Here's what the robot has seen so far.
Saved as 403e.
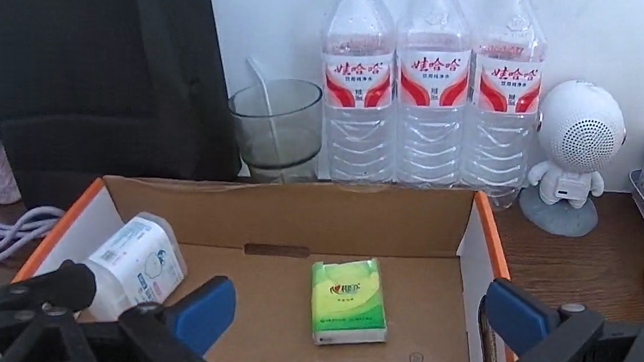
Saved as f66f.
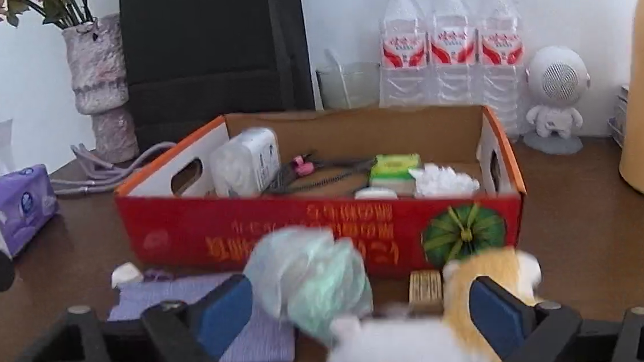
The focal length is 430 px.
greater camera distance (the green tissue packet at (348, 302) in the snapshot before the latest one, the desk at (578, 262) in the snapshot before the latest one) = the desk
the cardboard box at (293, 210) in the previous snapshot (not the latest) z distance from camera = 33.4 cm
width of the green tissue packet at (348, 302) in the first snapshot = 5.0 cm
